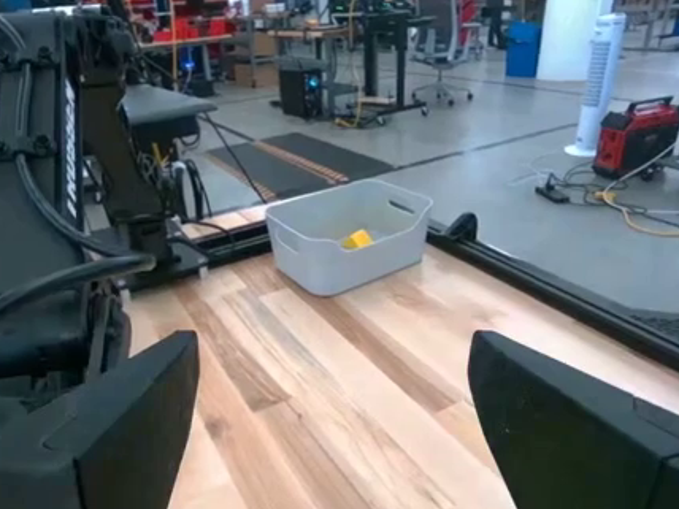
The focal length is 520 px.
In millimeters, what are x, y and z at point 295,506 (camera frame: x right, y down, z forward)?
(-32, 186, 373)

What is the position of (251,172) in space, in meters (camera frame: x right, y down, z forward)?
(-0.637, -0.590, 3.673)

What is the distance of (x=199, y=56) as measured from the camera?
16.459 feet

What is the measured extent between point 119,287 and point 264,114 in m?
4.70

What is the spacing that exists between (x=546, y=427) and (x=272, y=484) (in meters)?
0.35

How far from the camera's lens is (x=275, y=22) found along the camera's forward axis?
15.627 ft

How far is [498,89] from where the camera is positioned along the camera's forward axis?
5639 millimetres

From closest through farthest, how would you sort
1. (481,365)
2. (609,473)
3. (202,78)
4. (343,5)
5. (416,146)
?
(609,473) < (481,365) < (416,146) < (343,5) < (202,78)

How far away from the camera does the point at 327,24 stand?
466.6 centimetres

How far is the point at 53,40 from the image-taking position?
31.2cm

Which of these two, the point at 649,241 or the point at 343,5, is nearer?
the point at 649,241

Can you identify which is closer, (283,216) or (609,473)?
(609,473)

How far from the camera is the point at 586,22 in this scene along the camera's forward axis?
5.05 m

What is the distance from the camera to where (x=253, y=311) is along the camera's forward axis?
2.014ft

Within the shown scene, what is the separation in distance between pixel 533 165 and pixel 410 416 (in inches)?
139.86

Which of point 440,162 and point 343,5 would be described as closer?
point 440,162

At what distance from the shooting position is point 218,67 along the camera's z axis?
5.16 meters

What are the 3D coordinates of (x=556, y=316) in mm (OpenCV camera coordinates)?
(236, 68, 590)

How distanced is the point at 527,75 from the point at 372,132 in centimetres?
226.5

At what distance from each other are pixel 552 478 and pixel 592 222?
3.05 m

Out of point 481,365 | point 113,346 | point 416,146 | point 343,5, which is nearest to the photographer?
point 481,365

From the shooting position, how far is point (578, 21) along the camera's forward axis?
5.08 meters

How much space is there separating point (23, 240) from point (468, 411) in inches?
14.77
